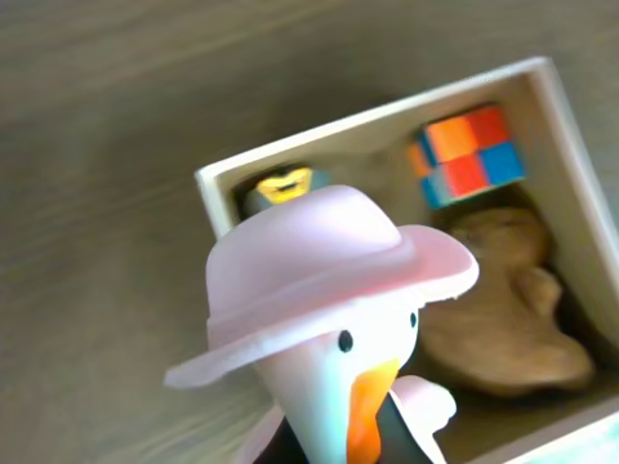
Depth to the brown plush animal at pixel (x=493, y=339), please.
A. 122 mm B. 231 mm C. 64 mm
B
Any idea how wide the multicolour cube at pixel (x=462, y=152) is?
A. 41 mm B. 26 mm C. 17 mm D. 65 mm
D
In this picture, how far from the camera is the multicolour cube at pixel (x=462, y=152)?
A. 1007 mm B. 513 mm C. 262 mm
C
